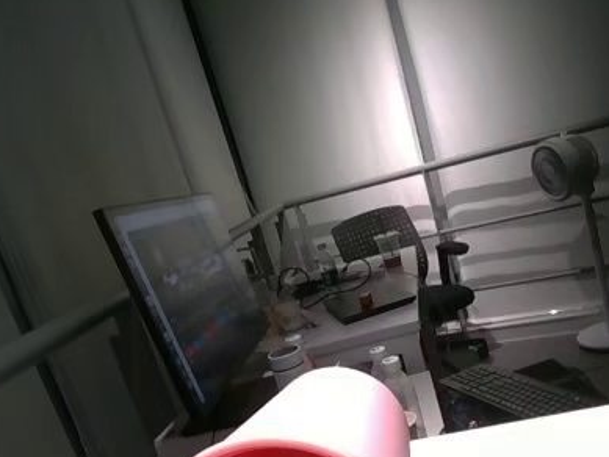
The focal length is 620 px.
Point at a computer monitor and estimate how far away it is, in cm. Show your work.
Position in the image: (171, 246)
Edges: (151, 202), (233, 377)
Span in pixels = √((233 − 151)² + (377 − 202)²) = 193 px
Real span ≈ 35.8 cm
Depth = focal length × real span / span in pixels = 620 × 35.8 / 193 = 115.0 cm
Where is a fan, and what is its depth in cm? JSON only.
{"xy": [564, 160], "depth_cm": 261.7}
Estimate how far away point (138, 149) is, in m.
2.043
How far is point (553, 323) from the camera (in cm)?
327.4
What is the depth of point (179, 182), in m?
2.358
